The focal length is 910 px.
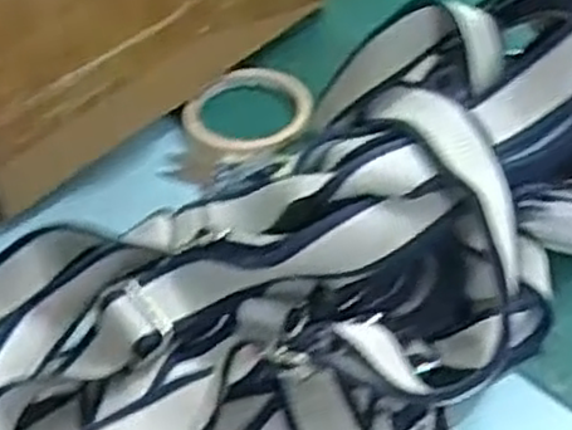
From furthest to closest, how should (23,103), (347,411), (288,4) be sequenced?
1. (288,4)
2. (23,103)
3. (347,411)

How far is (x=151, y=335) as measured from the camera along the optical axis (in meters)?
0.47

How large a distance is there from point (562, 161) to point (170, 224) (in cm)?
23.9

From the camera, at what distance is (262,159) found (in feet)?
2.05

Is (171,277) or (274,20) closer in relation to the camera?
(171,277)

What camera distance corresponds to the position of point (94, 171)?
632 millimetres

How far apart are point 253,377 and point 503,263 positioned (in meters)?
0.14

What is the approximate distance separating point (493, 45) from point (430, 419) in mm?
233

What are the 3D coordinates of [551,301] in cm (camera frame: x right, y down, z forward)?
(15.2, 4.9, 51.8)

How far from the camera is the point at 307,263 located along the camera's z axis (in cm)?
49.2

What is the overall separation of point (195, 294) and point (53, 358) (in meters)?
0.09

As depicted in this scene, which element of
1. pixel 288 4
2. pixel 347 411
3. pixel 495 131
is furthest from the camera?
pixel 288 4

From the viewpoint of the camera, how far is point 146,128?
657 mm

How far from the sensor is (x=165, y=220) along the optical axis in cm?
56.3

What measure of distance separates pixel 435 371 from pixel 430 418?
0.03 m

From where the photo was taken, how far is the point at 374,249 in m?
0.49

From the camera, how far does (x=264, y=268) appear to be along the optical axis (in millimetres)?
493

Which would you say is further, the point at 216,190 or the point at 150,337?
the point at 216,190

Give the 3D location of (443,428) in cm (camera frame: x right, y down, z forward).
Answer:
(8.2, 11.1, 47.1)

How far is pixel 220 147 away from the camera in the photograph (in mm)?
648

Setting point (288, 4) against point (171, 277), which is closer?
point (171, 277)

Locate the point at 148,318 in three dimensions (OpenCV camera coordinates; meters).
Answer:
(-0.072, 0.054, 0.477)

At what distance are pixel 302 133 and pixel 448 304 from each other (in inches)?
6.57
